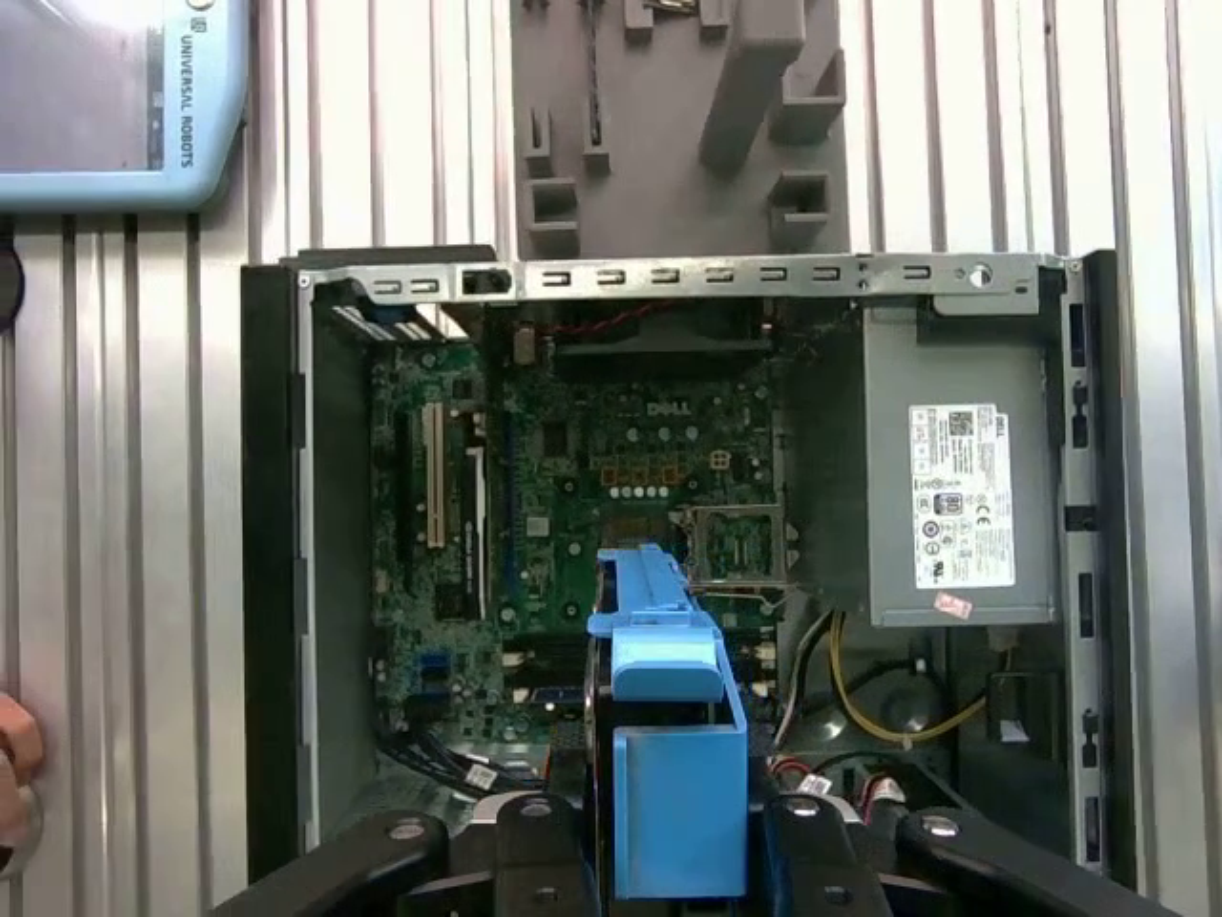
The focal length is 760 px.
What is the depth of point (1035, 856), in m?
0.102
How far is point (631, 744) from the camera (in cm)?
12.0
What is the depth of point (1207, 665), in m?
0.478
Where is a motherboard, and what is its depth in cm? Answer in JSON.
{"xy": [516, 469], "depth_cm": 45.8}
